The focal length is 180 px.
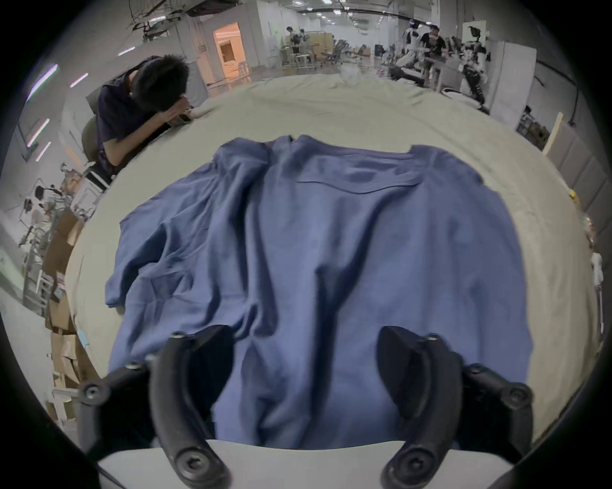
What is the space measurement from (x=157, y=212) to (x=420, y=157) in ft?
1.211

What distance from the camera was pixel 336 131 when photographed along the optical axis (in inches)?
9.23

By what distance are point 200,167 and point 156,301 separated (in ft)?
0.643

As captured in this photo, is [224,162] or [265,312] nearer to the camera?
[265,312]

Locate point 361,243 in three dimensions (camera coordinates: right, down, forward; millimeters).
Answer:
(49, -2, 157)

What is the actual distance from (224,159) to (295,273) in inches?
6.45

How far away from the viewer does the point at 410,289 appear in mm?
139

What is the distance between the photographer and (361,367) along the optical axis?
11.6 cm

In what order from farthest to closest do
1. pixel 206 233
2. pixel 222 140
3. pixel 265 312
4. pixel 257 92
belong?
pixel 257 92
pixel 222 140
pixel 206 233
pixel 265 312

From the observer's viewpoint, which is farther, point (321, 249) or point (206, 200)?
point (206, 200)

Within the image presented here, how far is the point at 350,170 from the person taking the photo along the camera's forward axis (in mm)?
187

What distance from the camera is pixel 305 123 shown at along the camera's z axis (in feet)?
0.858

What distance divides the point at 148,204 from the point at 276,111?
30.6cm

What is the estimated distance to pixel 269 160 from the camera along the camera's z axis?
0.667 ft

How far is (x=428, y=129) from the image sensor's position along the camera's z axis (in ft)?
0.749

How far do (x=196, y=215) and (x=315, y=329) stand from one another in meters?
0.182

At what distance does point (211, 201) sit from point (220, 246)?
6.1 cm

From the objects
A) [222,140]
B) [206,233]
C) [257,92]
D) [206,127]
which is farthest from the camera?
[257,92]

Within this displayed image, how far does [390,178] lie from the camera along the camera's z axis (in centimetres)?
18.5

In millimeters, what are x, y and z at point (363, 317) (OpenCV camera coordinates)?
(47, 59, 137)

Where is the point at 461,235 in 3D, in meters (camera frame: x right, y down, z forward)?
(0.160, -0.010, 0.142)

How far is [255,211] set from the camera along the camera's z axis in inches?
7.19

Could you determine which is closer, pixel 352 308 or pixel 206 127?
pixel 352 308
